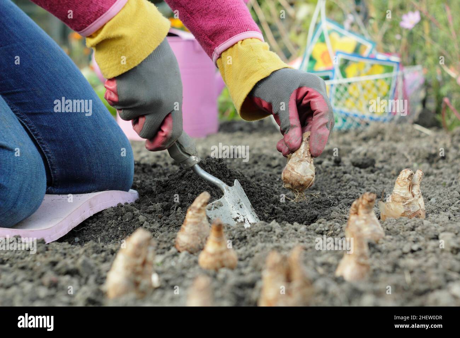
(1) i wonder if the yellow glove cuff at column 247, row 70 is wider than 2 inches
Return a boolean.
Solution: true
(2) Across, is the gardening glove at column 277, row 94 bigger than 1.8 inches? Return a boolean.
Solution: true
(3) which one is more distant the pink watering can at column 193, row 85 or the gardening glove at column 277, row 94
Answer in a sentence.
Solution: Of the pink watering can at column 193, row 85 and the gardening glove at column 277, row 94, the one with the larger depth is the pink watering can.
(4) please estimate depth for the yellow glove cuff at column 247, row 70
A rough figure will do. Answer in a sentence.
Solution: The photo places the yellow glove cuff at column 247, row 70 at a depth of 38 inches.
